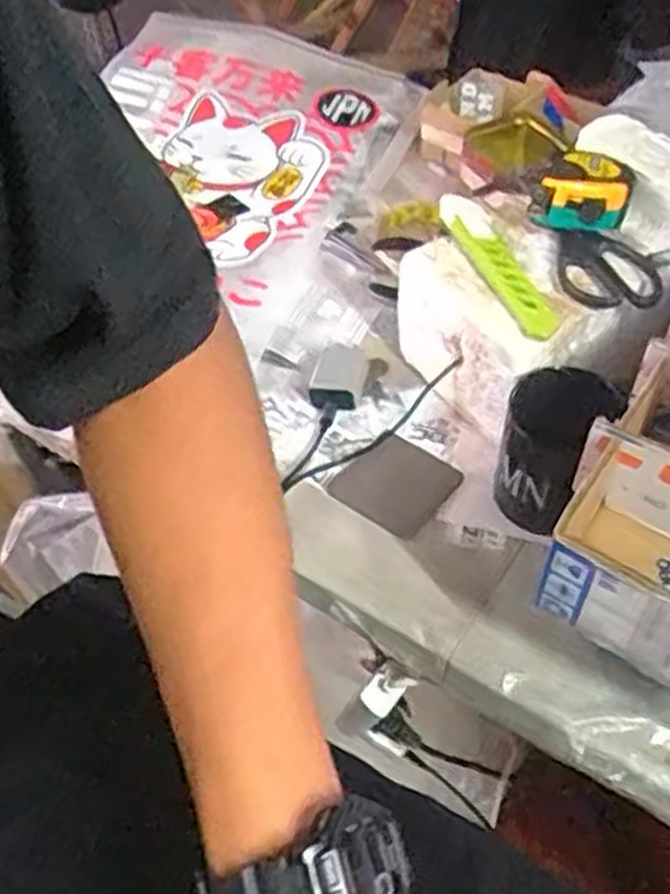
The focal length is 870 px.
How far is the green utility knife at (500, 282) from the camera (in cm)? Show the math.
Edges: (458, 215), (551, 337)
Actual span across the view ≈ 11.2 cm
Apparent span = √((551 − 458)² + (337 − 215)²) = 153 px
Depth = focal length × actual span ÷ apparent span = 870 × 11.2 ÷ 153 = 63.7 cm
